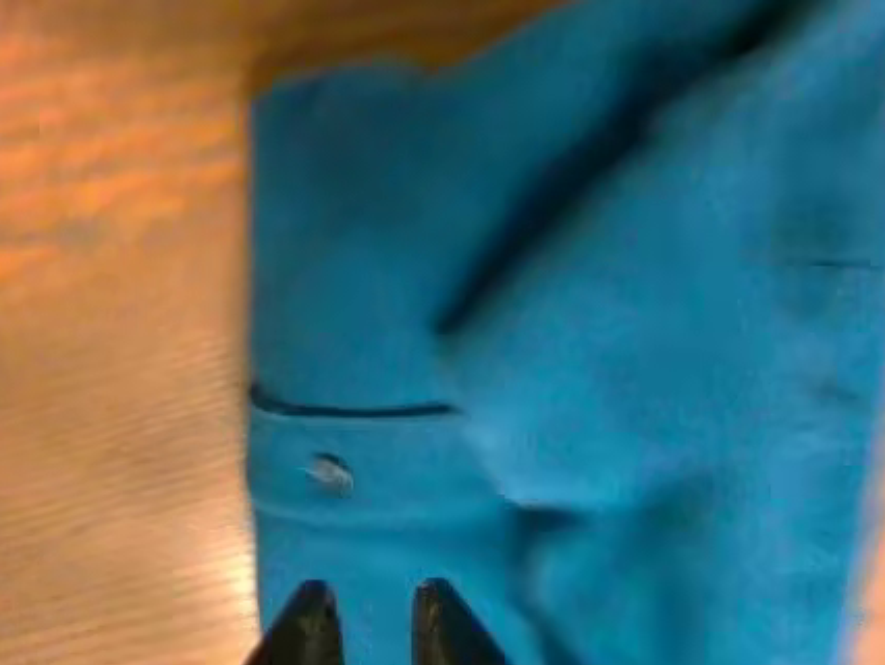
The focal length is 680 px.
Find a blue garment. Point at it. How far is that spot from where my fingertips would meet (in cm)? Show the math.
Where the fingertips would meet: at (370, 614), depth ≈ 9.5 cm
Blue garment: at (576, 225), depth ≈ 22.7 cm
Ahead = object depth - fingertip depth = 22.7 - 9.5 = 13.2 cm
Right of the fingertips ≈ 6.8 cm
Down from the fingertips ≈ -8.4 cm
Total distance = √(ahead² + right² + down²) = √(13.2² + 6.8² + (-8.4)²) = 17.1 cm
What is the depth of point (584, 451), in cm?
24.5
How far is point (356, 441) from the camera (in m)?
0.242
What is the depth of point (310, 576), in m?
0.255
